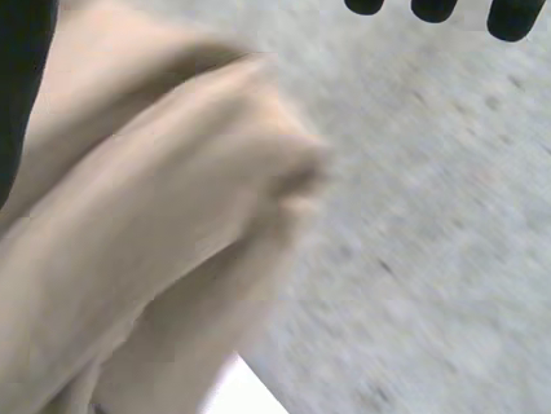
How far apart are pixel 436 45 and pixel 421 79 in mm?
39

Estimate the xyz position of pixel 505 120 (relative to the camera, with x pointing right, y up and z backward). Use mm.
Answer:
(216, 81, -476)

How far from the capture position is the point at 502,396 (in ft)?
1.420

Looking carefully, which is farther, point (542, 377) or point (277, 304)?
point (277, 304)

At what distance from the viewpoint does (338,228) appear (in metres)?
0.519

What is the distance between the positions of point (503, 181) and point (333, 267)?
17.9 cm

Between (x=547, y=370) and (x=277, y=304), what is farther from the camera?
(x=277, y=304)

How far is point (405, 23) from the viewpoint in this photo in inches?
21.05

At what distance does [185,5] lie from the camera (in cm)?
65.7

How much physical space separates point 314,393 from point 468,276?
183 millimetres

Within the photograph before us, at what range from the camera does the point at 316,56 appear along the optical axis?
0.567 m

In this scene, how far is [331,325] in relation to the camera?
501 mm

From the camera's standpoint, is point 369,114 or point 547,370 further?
point 369,114

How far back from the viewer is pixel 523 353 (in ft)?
1.423

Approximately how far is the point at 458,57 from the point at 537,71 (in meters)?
0.074

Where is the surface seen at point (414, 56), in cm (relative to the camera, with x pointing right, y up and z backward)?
(14.4, 15.6, -52.3)

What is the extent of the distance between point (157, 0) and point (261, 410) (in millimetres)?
529

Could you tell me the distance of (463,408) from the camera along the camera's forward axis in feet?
1.452

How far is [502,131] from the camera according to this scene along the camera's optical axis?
475 millimetres

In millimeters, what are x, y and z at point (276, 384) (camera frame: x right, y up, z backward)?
(1, -177, -511)

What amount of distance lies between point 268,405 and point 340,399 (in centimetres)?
7.0
